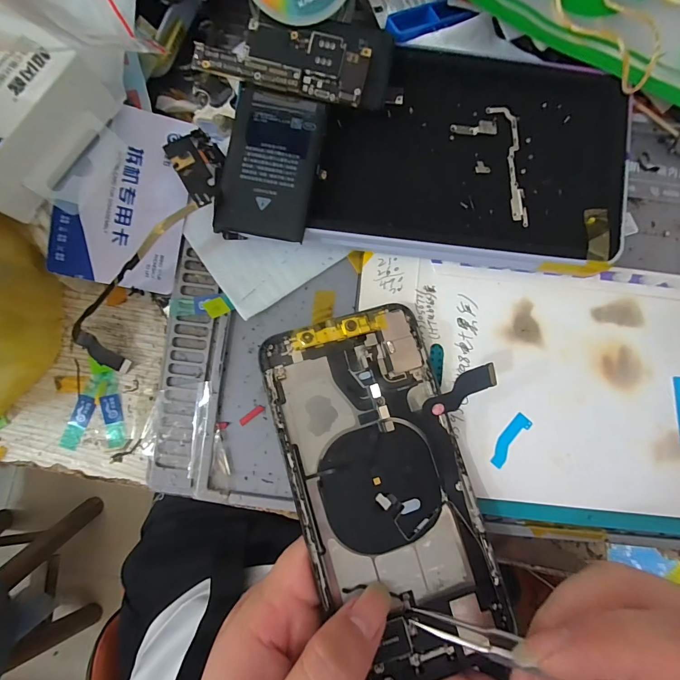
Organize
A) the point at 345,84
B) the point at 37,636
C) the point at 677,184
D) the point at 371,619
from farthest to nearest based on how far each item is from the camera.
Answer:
1. the point at 37,636
2. the point at 677,184
3. the point at 345,84
4. the point at 371,619

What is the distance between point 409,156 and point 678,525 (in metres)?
0.226

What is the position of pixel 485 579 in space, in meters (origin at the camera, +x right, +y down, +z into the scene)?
(0.064, 0.105, 0.155)

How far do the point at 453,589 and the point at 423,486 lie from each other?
0.044 metres

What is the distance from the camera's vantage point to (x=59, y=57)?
0.444 ft

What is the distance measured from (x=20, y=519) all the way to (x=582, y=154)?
4.126ft

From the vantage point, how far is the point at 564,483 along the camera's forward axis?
0.167m

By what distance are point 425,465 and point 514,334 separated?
0.078m

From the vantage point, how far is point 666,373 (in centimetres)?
17.7

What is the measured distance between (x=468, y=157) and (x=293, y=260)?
0.335ft

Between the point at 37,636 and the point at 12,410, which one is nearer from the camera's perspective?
the point at 12,410

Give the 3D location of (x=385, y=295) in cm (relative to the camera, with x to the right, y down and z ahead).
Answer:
(2.3, -2.2, 17.8)

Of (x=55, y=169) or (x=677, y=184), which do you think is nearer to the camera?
(x=55, y=169)

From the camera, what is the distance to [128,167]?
169 millimetres

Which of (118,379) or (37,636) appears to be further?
(37,636)

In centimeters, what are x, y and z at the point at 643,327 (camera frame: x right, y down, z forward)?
(15.3, -0.7, 17.8)

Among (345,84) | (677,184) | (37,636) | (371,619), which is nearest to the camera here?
(371,619)

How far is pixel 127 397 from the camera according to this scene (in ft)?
0.583

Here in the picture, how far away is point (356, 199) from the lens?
0.171 metres

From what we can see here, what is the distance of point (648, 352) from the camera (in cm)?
17.7

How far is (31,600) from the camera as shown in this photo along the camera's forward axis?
0.649 meters

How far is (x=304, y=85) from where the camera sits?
0.162 meters

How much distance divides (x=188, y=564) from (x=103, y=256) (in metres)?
0.315
